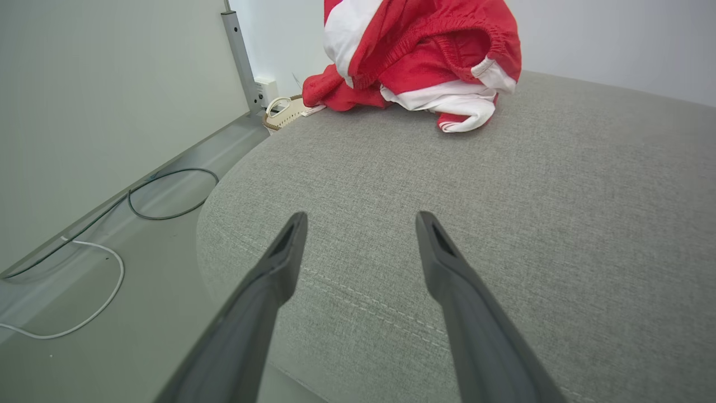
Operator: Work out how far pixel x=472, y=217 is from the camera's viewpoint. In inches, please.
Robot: About 7.8 in
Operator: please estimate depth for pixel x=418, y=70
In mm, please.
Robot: About 256 mm
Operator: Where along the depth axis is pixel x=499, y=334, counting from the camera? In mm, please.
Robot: About 61 mm
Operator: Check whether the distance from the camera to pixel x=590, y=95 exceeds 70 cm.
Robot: No
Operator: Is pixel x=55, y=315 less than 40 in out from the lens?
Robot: Yes
